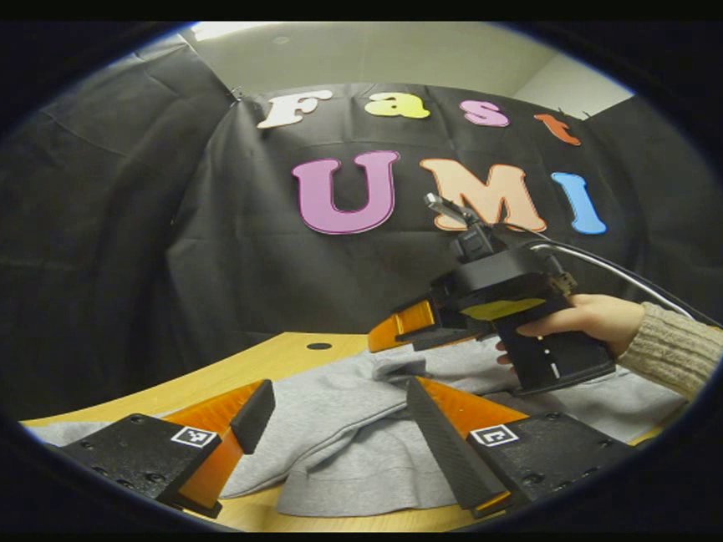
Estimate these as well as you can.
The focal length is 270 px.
Find the distance between point column 283, row 153 and the camera. Answer in a sentence. I'd estimate 0.783 m.
Looking at this photo, what's the depth of point column 246, row 282? Tell me briefly. Roughly 0.745 m from the viewpoint.
Point column 319, row 235 and point column 283, row 153: distance? Tell me briefly. Best guess: 0.355 m.
For point column 319, row 235 and point column 414, row 402, which is farther from the camera? Tell me briefly. Point column 319, row 235.
What's the z-distance of point column 190, row 333 from the camera? Answer in a sentence. The camera is 0.701 m from point column 190, row 333.
